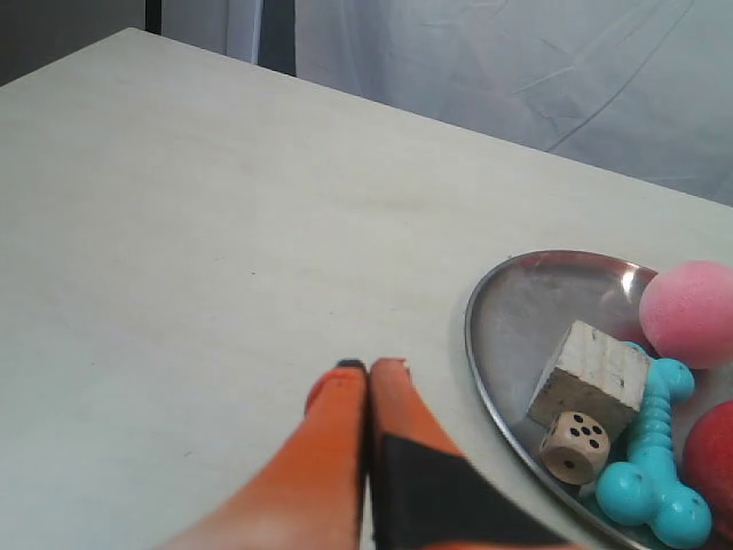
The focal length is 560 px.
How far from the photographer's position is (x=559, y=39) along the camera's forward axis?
0.741m

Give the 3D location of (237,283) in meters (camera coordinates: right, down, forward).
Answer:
(-0.089, 0.024, 0.397)

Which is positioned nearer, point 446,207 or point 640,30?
point 446,207

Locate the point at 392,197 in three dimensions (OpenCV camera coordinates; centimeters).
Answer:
(2.6, -4.9, 52.8)

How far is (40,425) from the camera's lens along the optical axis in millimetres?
290

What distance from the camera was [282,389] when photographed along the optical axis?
1.109 feet

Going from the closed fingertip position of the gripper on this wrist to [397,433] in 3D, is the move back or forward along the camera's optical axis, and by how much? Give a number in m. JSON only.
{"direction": "back", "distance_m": 0.034}

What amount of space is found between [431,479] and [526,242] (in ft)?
1.522

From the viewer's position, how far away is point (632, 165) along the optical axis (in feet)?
2.661

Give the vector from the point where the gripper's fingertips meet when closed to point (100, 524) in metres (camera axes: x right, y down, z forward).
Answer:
(-0.123, 0.094, 0.141)

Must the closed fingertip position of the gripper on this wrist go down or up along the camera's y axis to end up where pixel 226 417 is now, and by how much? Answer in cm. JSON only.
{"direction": "down", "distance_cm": 6.2}

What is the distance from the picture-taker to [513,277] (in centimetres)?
46.3

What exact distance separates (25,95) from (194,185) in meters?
0.199

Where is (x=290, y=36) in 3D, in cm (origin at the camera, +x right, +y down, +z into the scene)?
(-11.2, -32.2, 85.6)

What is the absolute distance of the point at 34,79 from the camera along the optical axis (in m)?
0.555

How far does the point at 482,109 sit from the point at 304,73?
277mm

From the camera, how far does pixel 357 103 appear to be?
0.674 meters

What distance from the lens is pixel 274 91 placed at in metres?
0.650

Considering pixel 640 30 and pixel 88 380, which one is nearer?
pixel 88 380

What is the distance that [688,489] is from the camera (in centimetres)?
30.2

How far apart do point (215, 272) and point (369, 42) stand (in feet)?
1.725

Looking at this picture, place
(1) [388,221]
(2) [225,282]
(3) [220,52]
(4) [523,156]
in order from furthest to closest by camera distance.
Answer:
(3) [220,52]
(4) [523,156]
(1) [388,221]
(2) [225,282]

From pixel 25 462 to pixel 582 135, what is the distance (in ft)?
2.486

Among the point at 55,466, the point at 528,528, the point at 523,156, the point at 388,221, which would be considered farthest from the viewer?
the point at 523,156

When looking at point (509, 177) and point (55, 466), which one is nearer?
point (55, 466)

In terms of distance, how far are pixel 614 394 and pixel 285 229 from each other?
0.868 ft

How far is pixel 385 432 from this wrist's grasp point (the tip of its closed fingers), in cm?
3.3
